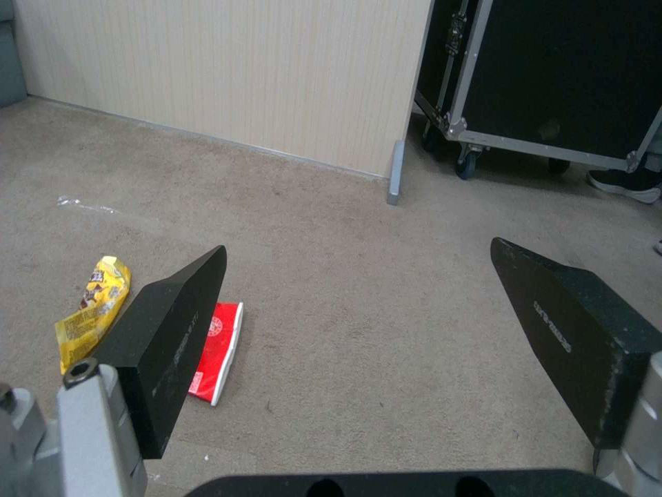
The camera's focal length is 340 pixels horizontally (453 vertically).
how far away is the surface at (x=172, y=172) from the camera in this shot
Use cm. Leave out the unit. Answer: 94.2
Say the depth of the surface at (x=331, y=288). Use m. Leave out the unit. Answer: 0.744
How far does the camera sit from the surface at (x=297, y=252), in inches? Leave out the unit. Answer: 31.9
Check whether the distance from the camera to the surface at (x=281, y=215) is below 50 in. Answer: yes
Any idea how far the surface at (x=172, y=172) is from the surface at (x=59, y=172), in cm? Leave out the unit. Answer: 26.0
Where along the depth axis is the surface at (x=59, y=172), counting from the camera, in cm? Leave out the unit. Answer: 84.5
